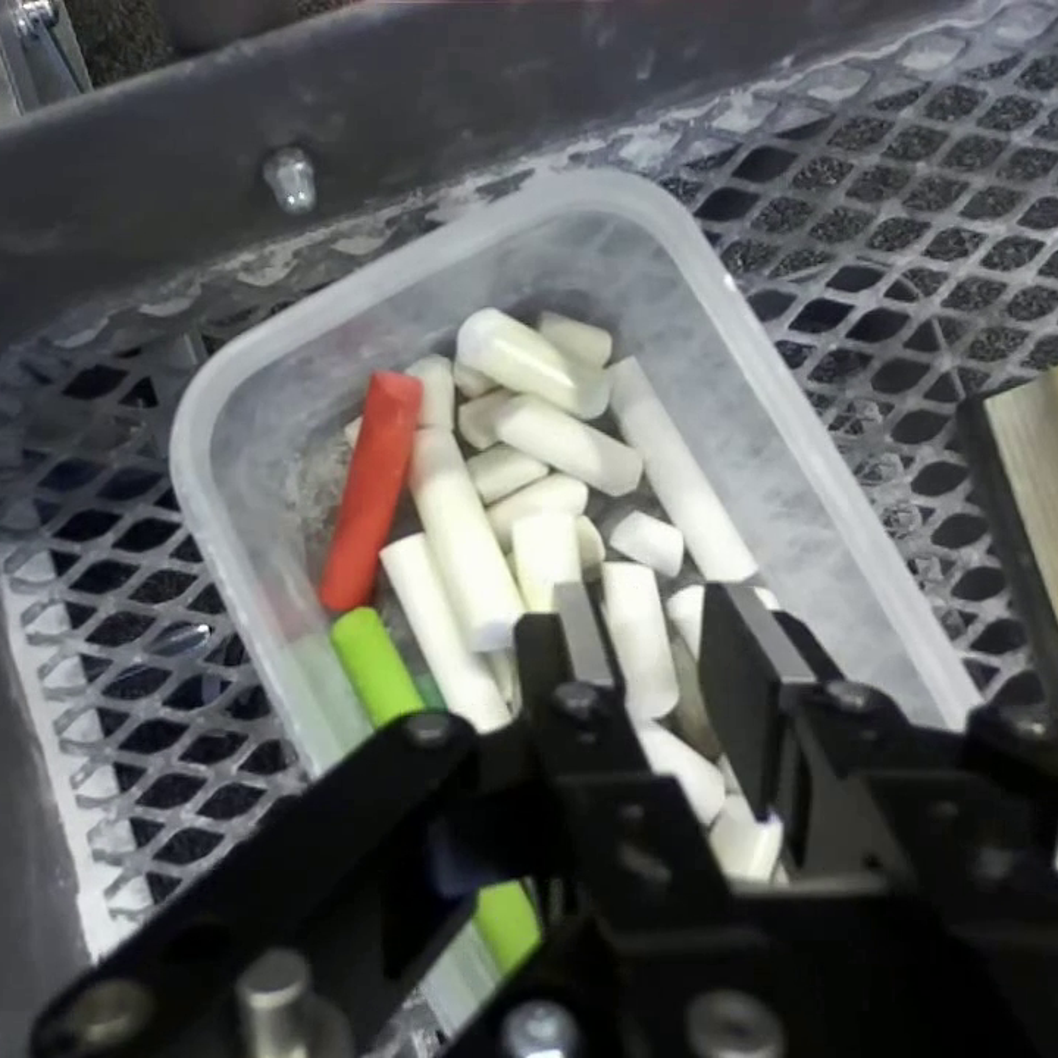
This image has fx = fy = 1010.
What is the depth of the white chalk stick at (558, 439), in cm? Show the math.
Real span ≈ 2.9 cm
Edge pixels: (500, 410), (639, 480)
Span in the image = sqrt((639 - 500)^2 + (480 - 410)^2) = 156 px
Distance from the camera = focal length * real span / span in the image = 1010 * 2.9 / 156 = 18.8 cm
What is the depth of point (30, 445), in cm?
19.8
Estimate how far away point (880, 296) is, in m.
0.20
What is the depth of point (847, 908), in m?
0.09
